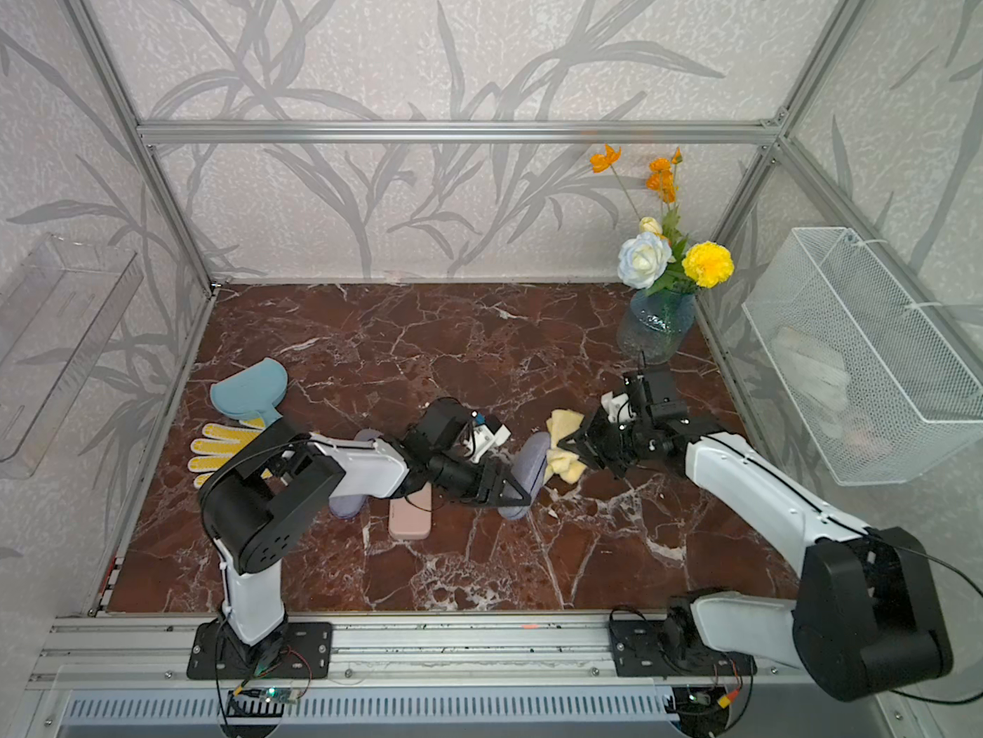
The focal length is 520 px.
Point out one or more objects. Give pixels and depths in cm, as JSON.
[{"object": "white items in basket", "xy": [820, 374], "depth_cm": 78.2}, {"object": "white wire mesh basket", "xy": [891, 404], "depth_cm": 61.7}, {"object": "glass flower vase", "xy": [650, 326], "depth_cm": 100.4}, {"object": "artificial flower bouquet", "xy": [660, 256], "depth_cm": 79.9}]
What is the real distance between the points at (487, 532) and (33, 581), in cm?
67.6
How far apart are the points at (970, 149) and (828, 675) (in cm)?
66.2
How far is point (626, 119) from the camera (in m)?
0.97
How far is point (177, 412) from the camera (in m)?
1.02
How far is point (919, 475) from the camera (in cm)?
68.9
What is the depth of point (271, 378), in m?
1.06
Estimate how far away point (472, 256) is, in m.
1.22
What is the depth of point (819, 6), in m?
0.82
